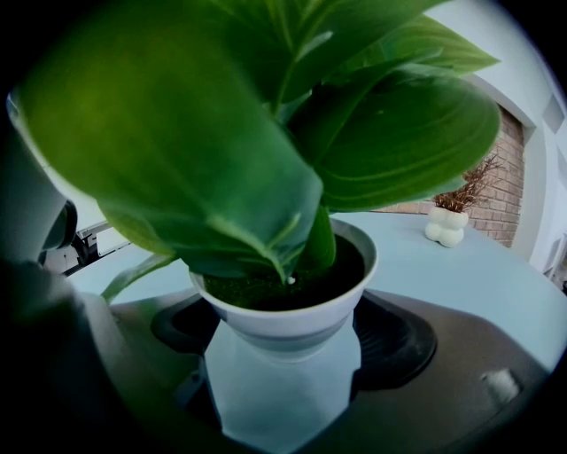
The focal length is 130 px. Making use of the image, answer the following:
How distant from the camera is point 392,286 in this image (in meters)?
0.136

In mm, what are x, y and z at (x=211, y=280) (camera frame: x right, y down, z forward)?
(-51, 39, 82)

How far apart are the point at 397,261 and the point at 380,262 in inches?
1.30

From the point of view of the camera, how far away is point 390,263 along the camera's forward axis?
0.179 meters

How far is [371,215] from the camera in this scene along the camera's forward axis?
410mm

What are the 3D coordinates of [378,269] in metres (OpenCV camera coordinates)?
(0.141, 0.068, 0.172)

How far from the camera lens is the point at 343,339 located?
9.2 centimetres

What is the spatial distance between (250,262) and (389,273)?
199 millimetres

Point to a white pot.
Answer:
(283, 324)

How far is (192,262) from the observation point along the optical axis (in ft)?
0.228

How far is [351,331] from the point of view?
0.322 ft

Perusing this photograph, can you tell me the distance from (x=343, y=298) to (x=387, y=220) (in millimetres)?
430

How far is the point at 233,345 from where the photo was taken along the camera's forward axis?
0.340 ft

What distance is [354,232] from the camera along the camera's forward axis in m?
0.098

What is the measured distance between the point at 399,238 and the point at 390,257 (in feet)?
0.309

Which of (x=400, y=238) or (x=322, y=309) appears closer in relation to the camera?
(x=322, y=309)
